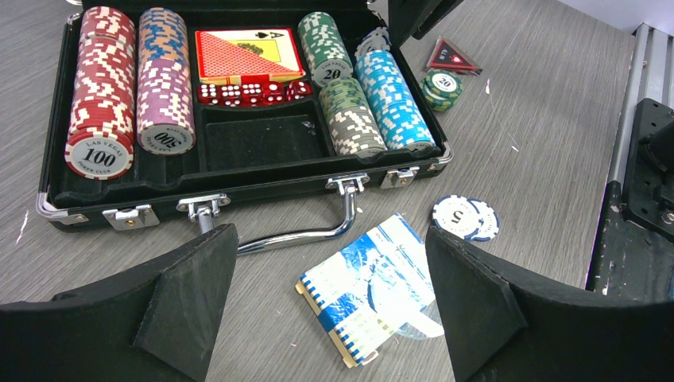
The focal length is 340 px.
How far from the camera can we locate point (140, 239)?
0.797 feet

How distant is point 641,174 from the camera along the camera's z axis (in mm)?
351

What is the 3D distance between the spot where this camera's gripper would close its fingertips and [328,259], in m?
0.09

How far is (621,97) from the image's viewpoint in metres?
0.43

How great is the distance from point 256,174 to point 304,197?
0.05m

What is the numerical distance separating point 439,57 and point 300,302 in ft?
1.03

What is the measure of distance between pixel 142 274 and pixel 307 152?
21.5cm

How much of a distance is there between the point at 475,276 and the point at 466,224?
19.5 centimetres

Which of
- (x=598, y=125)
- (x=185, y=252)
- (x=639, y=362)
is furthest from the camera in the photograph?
(x=598, y=125)

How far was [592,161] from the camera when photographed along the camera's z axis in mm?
362

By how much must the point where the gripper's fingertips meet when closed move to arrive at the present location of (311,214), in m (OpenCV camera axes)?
(-0.018, 0.000, 0.126)

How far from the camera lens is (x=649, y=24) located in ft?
1.76

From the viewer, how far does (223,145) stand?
286 millimetres

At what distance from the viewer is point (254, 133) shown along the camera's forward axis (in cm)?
29.7

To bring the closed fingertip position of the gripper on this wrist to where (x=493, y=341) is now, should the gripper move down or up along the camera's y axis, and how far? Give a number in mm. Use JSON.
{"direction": "down", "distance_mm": 20}

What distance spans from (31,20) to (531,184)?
511 mm

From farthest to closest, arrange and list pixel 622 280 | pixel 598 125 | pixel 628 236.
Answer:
pixel 598 125, pixel 628 236, pixel 622 280

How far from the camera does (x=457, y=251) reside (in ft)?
0.37

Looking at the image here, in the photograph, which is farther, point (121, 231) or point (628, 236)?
point (628, 236)

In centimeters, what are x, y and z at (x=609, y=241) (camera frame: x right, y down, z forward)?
(24.8, 4.5, 31.0)

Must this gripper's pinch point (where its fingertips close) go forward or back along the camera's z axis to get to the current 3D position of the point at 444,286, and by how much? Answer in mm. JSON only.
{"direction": "back", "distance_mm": 23}

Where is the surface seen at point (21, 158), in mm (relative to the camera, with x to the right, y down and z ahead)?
(-240, -25, 259)

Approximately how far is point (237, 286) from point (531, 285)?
19.8cm

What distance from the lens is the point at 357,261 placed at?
237mm

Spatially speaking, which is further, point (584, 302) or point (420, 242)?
point (420, 242)

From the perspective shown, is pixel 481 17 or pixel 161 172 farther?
pixel 481 17

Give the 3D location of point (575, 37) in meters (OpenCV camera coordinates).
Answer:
(0.343, -0.221, 0.488)
